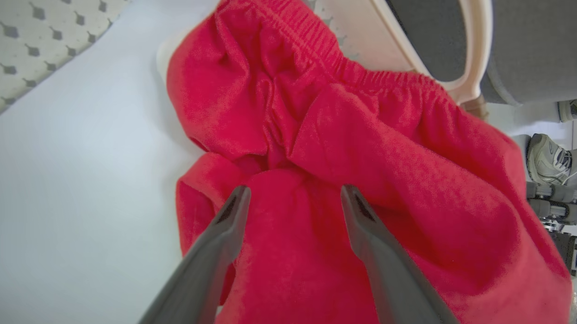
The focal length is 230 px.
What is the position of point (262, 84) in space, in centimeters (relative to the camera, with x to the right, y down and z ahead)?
(-1.4, -4.3, 12.6)

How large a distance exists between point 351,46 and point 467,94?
66mm

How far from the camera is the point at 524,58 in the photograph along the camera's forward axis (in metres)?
0.201

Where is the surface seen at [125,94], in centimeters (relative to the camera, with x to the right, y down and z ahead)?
(-9.7, -4.0, 13.4)

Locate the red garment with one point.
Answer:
[364,181]

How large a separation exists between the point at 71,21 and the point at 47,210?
10.0cm

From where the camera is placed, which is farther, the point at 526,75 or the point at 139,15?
the point at 526,75

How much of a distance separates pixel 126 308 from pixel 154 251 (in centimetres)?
3.8

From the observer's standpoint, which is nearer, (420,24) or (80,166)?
(80,166)

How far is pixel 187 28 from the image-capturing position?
13.9 cm

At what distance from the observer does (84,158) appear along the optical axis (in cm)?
12.6

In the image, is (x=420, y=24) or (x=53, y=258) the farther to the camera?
(x=420, y=24)

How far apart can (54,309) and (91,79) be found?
0.134 metres

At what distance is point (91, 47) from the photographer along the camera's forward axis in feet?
0.403

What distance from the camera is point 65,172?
0.400ft

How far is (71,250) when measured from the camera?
0.122 metres

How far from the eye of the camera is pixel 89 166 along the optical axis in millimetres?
128

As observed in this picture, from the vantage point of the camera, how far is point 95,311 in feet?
0.412
